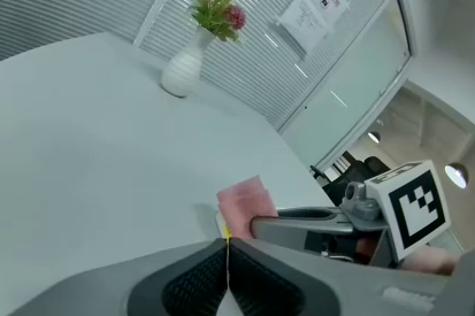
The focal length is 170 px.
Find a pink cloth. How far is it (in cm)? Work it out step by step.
Position in the image: (245, 202)
Edge pixels: (225, 218), (270, 199)
Span in pixels = √((270 - 225)² + (218 - 199)²) = 49 px
True span ≈ 5.6 cm
Distance = focal length · true span / span in pixels = 170 · 5.6 / 49 = 19.4 cm
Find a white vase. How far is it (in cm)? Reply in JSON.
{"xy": [181, 75], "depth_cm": 43.8}
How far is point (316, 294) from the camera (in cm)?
4.9
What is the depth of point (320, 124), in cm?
155.7
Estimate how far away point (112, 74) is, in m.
0.346
